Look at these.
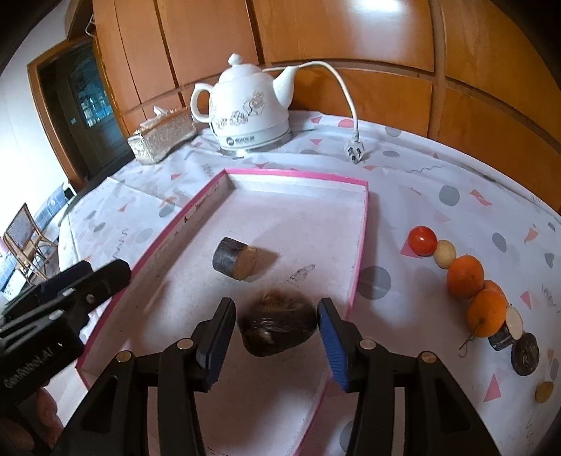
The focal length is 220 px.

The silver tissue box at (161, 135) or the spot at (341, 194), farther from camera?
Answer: The silver tissue box at (161, 135)
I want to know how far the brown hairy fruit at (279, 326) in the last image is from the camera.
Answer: About 9.6 cm
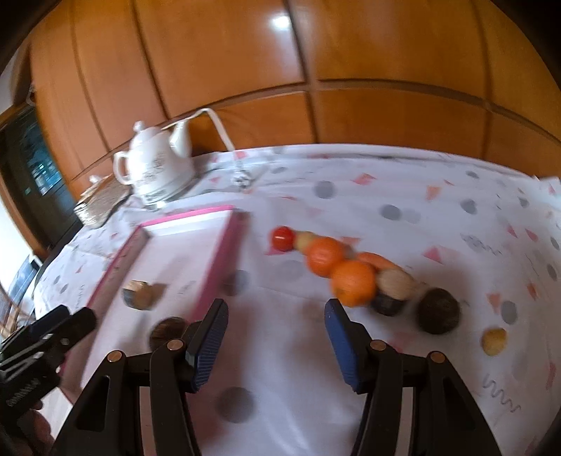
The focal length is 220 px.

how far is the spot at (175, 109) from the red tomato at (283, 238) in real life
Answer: About 48.1 cm
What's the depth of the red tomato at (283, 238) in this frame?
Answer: About 23.3 cm
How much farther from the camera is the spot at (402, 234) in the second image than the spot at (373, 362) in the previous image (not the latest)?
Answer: 16.3 cm
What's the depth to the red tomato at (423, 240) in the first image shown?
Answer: About 16.6 cm
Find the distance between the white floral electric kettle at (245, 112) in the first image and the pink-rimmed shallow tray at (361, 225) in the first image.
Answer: About 27.1 cm
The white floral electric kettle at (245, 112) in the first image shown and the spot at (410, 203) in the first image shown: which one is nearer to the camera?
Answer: The spot at (410, 203) in the first image shown
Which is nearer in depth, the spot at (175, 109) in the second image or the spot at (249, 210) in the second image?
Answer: The spot at (249, 210) in the second image
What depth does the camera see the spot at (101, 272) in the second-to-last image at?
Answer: About 9.4 cm
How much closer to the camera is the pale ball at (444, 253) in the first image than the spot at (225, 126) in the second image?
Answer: 28.6 cm
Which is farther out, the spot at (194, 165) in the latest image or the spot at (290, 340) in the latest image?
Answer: The spot at (194, 165) in the latest image
